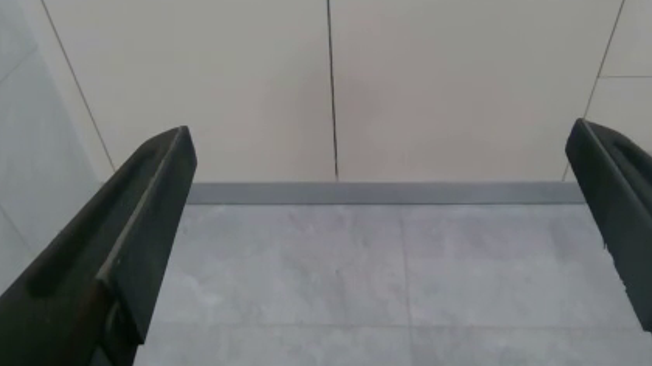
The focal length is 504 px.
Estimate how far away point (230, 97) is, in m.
0.801
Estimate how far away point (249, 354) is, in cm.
78.8
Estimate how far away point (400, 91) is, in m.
0.797
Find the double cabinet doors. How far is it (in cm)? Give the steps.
Position in the image: (317, 2)
Opposite edges: (57, 29), (611, 29)
Size in the image = 611 - 57 = 554 px
Physical size ≈ 80.2 cm
Depth = focal length × physical size / size in the image = 504 × 80.2 / 554 = 73.0 cm
